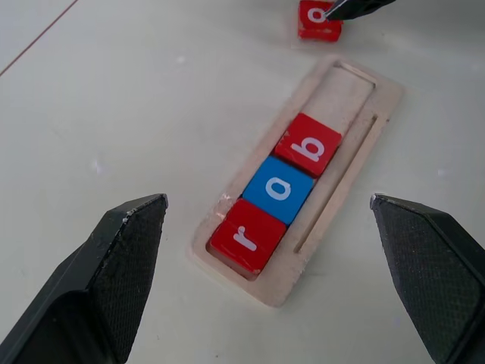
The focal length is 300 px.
required jaw opening for the blue block near x=278, y=189: 31 mm
the blue block near x=278, y=189 distance to camera: 167 mm
